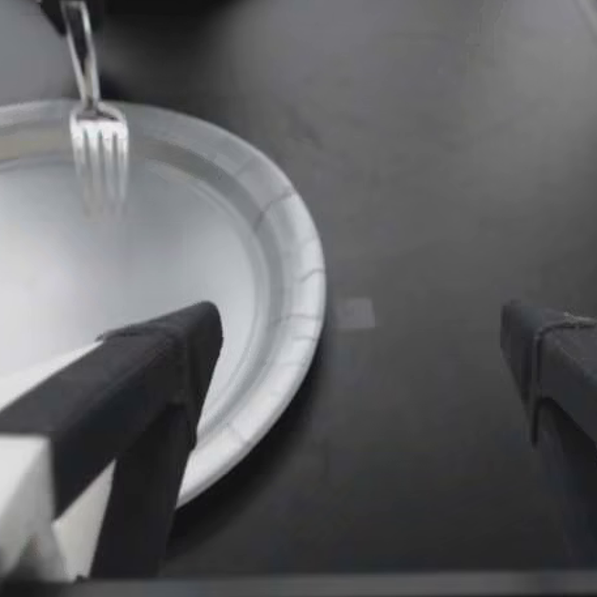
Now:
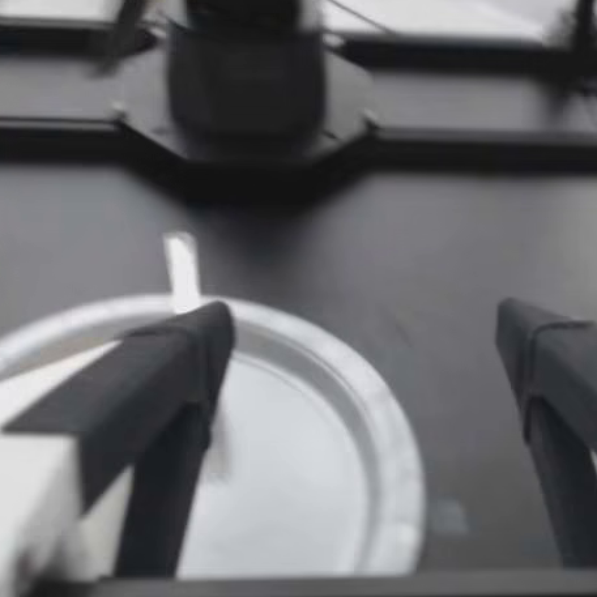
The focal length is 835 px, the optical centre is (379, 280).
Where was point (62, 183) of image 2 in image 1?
out of view
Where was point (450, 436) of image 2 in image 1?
[364, 237]
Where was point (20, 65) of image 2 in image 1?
out of view
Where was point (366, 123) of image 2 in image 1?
out of view
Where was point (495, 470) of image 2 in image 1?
[412, 268]
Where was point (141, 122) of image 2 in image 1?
out of view
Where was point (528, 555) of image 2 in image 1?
[445, 349]
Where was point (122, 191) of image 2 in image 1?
out of view
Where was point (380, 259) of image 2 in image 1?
[289, 58]
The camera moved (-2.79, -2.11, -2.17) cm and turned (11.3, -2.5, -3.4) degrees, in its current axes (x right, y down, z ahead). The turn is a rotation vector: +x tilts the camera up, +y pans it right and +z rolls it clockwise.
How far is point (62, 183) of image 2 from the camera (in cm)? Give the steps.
In image 1: out of view, so can't triangulate
Depth ~ 57.1 cm
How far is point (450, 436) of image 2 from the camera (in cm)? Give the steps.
In image 1: (364, 237)
Lens distortion: small
With the camera's turn undone = (364, 237) rotated by (-11.3, 2.5, 3.4) degrees = (398, 403)
Parallax in x = 398 - 450 = -52 px
Pixels from centre = 398 - 379 = 19 px
Depth = (focal length * move right - pixels from centre * move ahead) / parallax = (835 * (-2.79) - 19 * (-2.17)) / (-52) = (-2329.65 - (-41.23)) / (-52) = -2288.42 / (-52) = 44.0 cm
